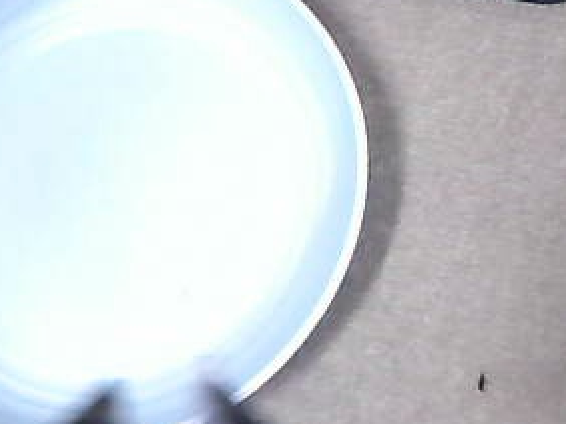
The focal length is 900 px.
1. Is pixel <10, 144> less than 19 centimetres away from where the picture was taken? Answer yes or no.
No.
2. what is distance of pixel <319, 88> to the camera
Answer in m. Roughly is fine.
About 0.33 metres.
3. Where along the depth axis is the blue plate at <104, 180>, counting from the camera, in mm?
About 345 millimetres.
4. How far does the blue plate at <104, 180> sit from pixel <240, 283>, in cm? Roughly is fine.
About 7 centimetres.
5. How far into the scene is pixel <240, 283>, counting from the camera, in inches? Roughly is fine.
About 13 inches.
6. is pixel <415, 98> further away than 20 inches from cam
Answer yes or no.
No.
